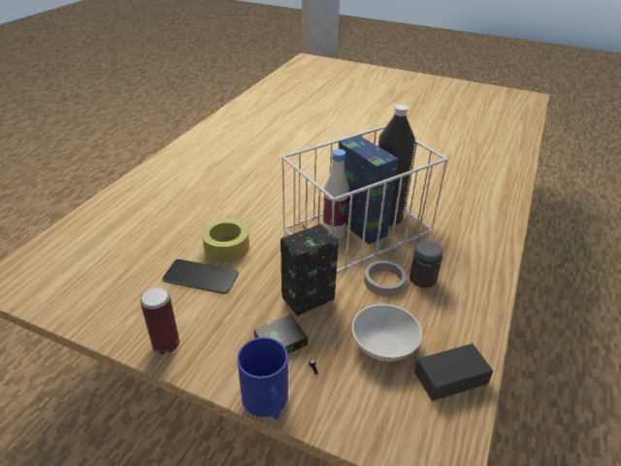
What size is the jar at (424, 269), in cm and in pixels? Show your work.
Real size: about 10.5 cm
Edge pixels: (421, 287), (430, 241)
Size in the image = sqrt((430 - 421)^2 + (287 - 241)^2) = 47 px
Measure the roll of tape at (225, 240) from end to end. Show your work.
Real size: about 10.7 cm
Edge pixels: (203, 240), (248, 240)
Size in the image = 248 - 203 = 45 px
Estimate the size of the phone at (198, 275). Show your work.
Real size: about 16.0 cm
Edge pixels: (167, 269), (233, 282)
Size in the image = sqrt((233 - 167)^2 + (282 - 269)^2) = 67 px
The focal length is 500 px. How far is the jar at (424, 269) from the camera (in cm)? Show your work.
Depth = focal length * real size / size in the image = 500 * 10.5 / 47 = 111.7 cm
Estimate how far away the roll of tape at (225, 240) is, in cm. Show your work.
Depth = focal length * real size / size in the image = 500 * 10.7 / 45 = 118.9 cm
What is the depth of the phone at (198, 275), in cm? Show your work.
Depth = focal length * real size / size in the image = 500 * 16.0 / 67 = 119.4 cm
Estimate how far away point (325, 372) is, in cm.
94.1
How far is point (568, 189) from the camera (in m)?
2.599
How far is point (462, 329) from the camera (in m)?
1.031
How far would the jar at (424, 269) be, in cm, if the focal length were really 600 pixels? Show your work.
Depth = focal length * real size / size in the image = 600 * 10.5 / 47 = 134.0 cm
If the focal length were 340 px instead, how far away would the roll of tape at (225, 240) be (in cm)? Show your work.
Depth = focal length * real size / size in the image = 340 * 10.7 / 45 = 80.8 cm
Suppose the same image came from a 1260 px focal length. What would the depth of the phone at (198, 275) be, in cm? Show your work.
Depth = focal length * real size / size in the image = 1260 * 16.0 / 67 = 300.9 cm
